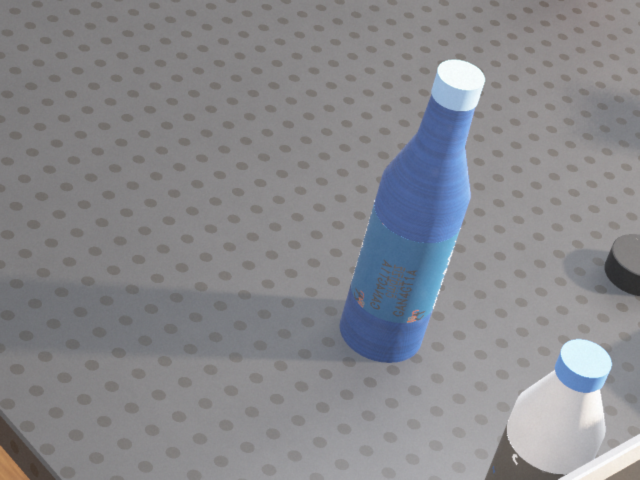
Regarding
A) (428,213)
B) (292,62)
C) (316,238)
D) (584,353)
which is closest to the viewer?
(584,353)

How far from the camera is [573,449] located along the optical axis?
1.016 meters

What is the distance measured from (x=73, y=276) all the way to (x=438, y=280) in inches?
10.08

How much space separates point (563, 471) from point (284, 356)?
0.248m

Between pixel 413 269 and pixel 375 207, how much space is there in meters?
0.048

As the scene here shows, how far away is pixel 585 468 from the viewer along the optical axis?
2.961 ft

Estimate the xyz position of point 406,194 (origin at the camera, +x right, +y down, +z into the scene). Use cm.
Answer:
(5.6, -2.9, 112.3)

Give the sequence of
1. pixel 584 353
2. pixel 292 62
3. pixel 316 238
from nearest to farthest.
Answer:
pixel 584 353 → pixel 316 238 → pixel 292 62

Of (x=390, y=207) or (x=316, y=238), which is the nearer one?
(x=390, y=207)

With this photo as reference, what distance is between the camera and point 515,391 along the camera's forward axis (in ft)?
4.002

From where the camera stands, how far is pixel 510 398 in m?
1.214

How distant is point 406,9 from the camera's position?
1.548m

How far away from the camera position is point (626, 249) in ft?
4.351

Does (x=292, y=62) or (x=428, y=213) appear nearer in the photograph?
(x=428, y=213)

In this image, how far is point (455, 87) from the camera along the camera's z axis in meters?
1.075

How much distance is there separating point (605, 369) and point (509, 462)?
89 millimetres

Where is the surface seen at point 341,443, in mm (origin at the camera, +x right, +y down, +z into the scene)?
(14, 135, 1152)

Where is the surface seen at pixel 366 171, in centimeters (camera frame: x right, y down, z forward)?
(3.7, -5.4, 136.8)

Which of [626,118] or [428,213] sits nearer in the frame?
[428,213]

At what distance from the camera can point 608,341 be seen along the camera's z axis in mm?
1277

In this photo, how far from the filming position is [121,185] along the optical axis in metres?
1.299

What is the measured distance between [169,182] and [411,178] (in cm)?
25.8

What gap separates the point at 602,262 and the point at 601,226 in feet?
0.142
